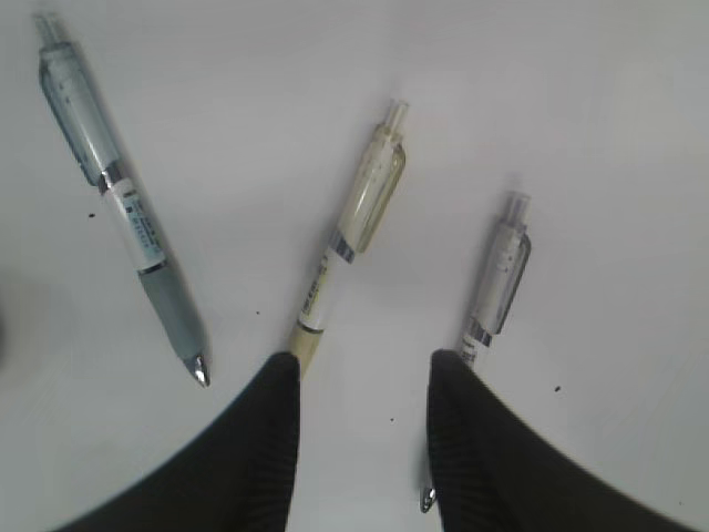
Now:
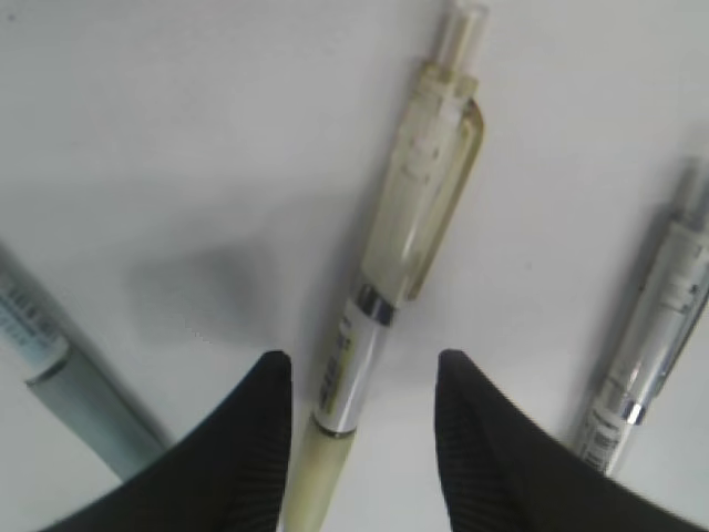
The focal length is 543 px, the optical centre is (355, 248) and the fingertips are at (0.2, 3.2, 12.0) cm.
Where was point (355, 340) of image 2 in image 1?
[329, 269]
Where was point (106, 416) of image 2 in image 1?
[176, 304]
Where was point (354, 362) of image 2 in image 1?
[327, 282]
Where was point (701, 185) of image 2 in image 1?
[514, 204]
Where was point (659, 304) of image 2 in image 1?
[495, 268]
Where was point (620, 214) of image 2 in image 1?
[475, 217]
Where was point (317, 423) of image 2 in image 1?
[300, 323]
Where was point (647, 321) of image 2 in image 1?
[490, 279]
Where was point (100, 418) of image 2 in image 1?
[173, 305]
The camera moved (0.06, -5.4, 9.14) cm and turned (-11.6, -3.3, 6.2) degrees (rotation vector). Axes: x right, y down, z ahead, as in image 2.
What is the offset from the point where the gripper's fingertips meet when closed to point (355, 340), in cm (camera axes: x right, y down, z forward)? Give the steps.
Same point in image 1: (329, 269)
Lens distortion: small
With the camera's turn undone = (329, 269) rotated by (11.6, 3.3, -6.2) degrees = (357, 160)
Shift in y = 160 - 340 = -180 px
Pixels from centre = 160 - 248 = -88 px
Depth = (focal length * move down - pixels from centre * move ahead) / shift = (543 * (-5.4) - (-88) * 9.14) / (-180) = (-2932.2 - (-804.32)) / (-180) = -2127.88 / (-180) = 11.8 cm
Right of the camera = (x - centre x) * depth / focal length = (355 - 355) * 11.8 / 543 = 0.0 cm
Down from the camera = (y - centre y) * depth / focal length = (340 - 248) * 11.8 / 543 = 2.0 cm
From the fingertips = (right, down, depth) - fingertips = (0.0, 2.0, 11.8) - (0.2, 3.2, 12.0) = (-0.2, -1.2, -0.2) cm
Would closing now pinch that exact spot? maybe
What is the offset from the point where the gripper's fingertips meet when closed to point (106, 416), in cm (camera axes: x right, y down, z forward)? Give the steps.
Same point in image 1: (176, 304)
Lens distortion: small
With the camera's turn undone = (176, 304) rotated by (11.6, 3.3, -6.2) degrees = (212, 211)
Shift in y = 211 - 416 = -205 px
Pixels from centre = 211 - 248 = -37 px
Depth = (focal length * move down - pixels from centre * move ahead) / shift = (543 * (-5.4) - (-37) * 9.14) / (-205) = (-2932.2 - (-338.18)) / (-205) = -2594.02 / (-205) = 12.7 cm
Right of the camera = (x - centre x) * depth / focal length = (106 - 355) * 12.7 / 543 = -5.8 cm
Down from the camera = (y - centre y) * depth / focal length = (416 - 248) * 12.7 / 543 = 3.9 cm
From the fingertips = (right, down, depth) - fingertips = (-5.8, 3.9, 12.7) - (0.2, 3.2, 12.0) = (-6.0, 0.7, 0.7) cm
Would closing now pinch that exact spot? no
